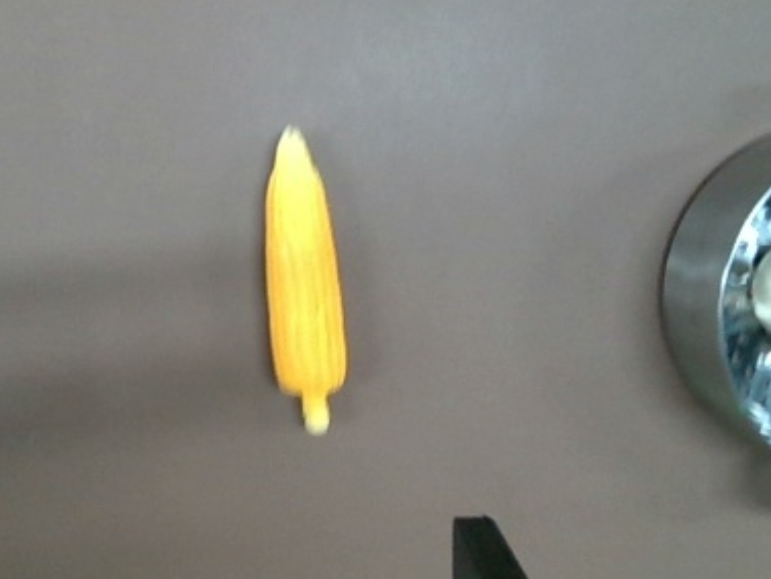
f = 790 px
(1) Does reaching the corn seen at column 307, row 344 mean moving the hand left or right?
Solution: right
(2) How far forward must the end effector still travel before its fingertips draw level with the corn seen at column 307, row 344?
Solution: approx. 0.363 meters
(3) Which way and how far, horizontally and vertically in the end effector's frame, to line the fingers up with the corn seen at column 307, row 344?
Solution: right by 0.036 meters; down by 0.052 meters
